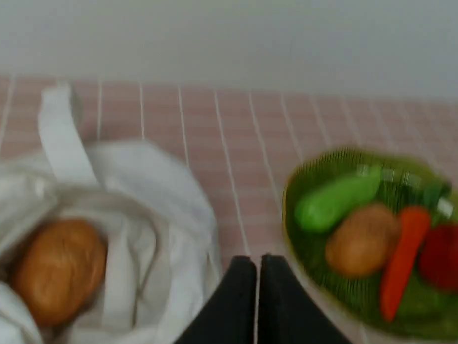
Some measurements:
> Pushing the potato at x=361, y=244 leftward: does that bring it nearer the image centre?
yes
> Which image half, left or right, should the arm drop a lid in so it is on the other side from the bag at x=116, y=184?
right
